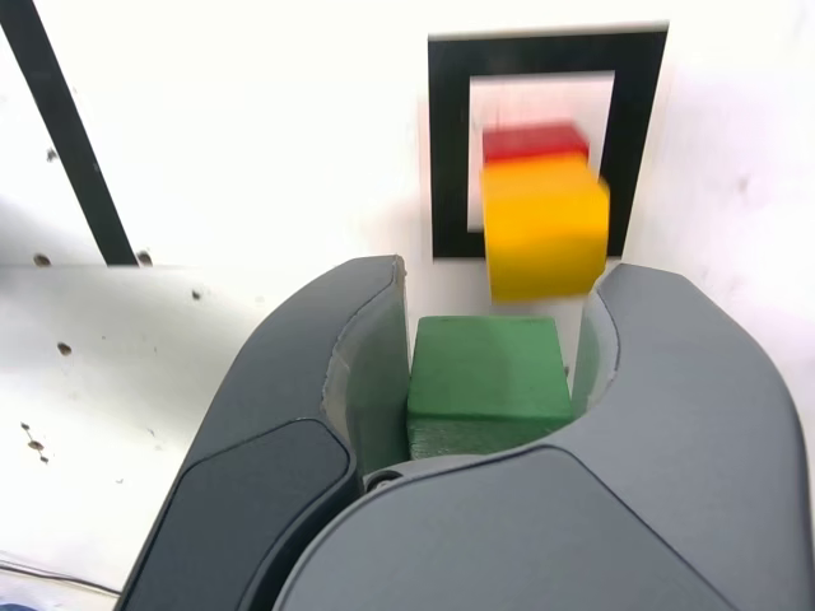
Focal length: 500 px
Input: If someone accidentally deleted half the image and the yellow cube at column 545, row 236 vanished, which half went, right or left?
a) left b) right
Output: b) right
Input: If the hand sits mid-frame, which side of it, right or left, has less room to spare because of the yellow cube at column 545, row 236?
a) left b) right
Output: b) right
Input: If this photo were mirrored side-to-side, on which side of centre would the red cube at column 532, row 140 be: left or right?
a) right b) left
Output: b) left
Input: When a scanner sweeps this picture from top to bottom, does it reach the yellow cube at column 545, row 236 earlier than the red cube at column 532, row 140?
a) yes b) no
Output: b) no
Input: As a diptych made by cutting this image in two, which panel omits the red cube at column 532, row 140, right or left?
a) right b) left
Output: b) left
